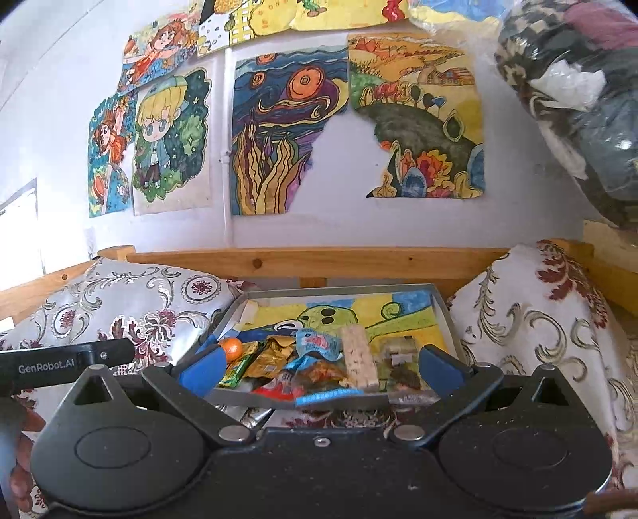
How far off is the spot at <472, 118> from whoever took this picture? A rough figure will do.
19 inches
Please report the distance between the lens and the spot at <417, 32>. A rough figure will do.
18 inches
Could you estimate how far the spot at <340, 359> is from the camera? A rough figure will do.
14 inches
What's the 3D distance the spot at <417, 32> to the spot at <340, 359>? A rough figure will do.
25 inches
please estimate depth for the spot at <388, 143>
A rough figure will do.
21 inches
What's the straight distance from the spot at <388, 143> over to the spot at <315, 395>? A rough figure will do.
18 inches
